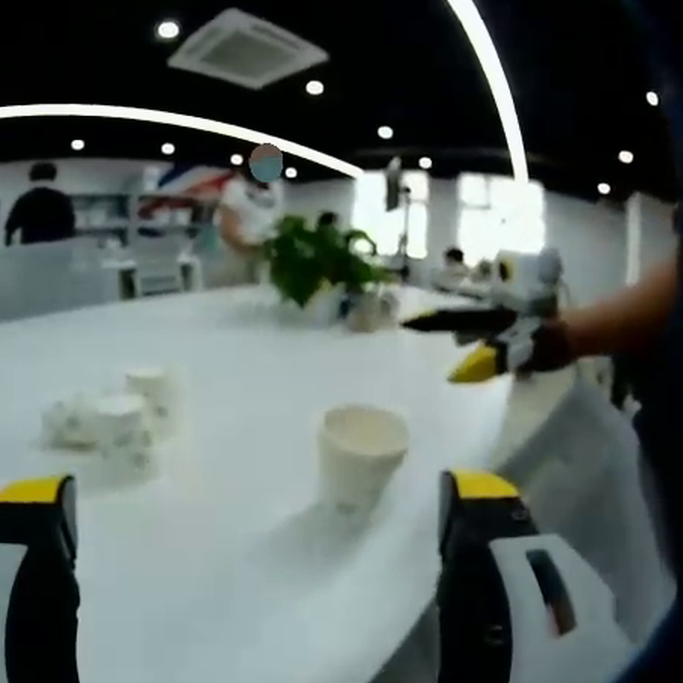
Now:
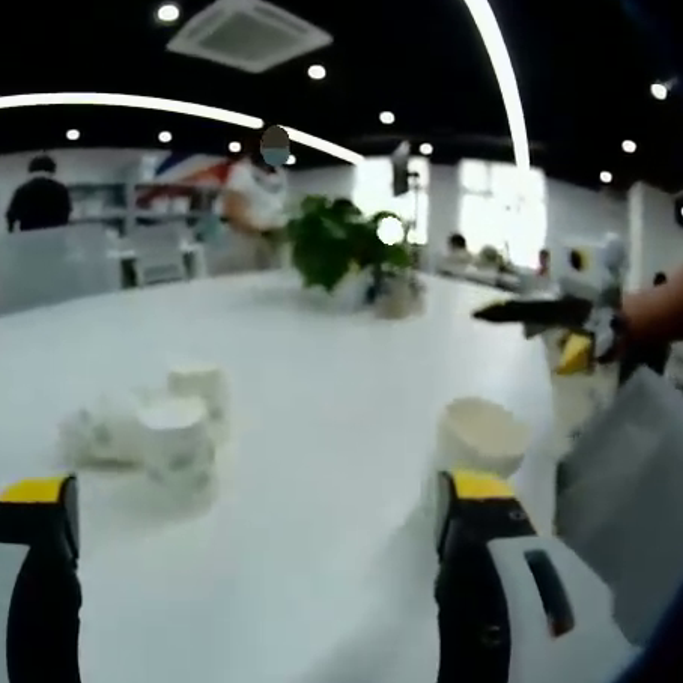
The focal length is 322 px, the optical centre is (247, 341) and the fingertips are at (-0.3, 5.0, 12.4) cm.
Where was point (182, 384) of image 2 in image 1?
[138, 384]
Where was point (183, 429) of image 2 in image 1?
[122, 416]
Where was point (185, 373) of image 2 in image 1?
[140, 376]
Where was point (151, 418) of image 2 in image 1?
[100, 406]
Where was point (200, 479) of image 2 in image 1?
[138, 458]
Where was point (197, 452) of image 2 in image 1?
[134, 435]
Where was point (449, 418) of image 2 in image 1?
[325, 425]
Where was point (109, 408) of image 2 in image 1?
[81, 401]
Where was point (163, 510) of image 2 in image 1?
[111, 482]
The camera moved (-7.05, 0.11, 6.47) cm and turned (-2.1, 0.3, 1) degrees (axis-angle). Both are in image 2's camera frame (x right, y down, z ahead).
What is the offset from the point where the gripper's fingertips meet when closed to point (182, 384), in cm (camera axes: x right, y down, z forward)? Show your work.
Same point in image 1: (138, 384)
Lens distortion: too large to triangulate
Estimated depth: about 28.0 cm
Right of the camera = (x - centre x) * depth / focal length = (182 - 247) * 28.0 / 322 = -5.7 cm
Down from the camera = (y - centre y) * depth / focal length = (384 - 341) * 28.0 / 322 = 3.7 cm
From the fingertips = (right, down, depth) - fingertips = (-5.7, 3.7, 28.0) - (-0.3, 5.0, 12.4) = (-5.4, -1.3, 15.6) cm
Is that point where the fingertips would close? no
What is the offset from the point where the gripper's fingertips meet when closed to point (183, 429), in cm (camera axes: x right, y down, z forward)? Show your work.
Same point in image 1: (122, 416)
Lens distortion: too large to triangulate
Estimated depth: about 20.5 cm
Right of the camera: about -4.2 cm
Down from the camera: about 5.8 cm
From the fingertips = (right, down, depth) - fingertips = (-4.2, 5.8, 20.5) - (-0.3, 5.0, 12.4) = (-3.9, 0.8, 8.1) cm
Is that point where the fingertips would close? no
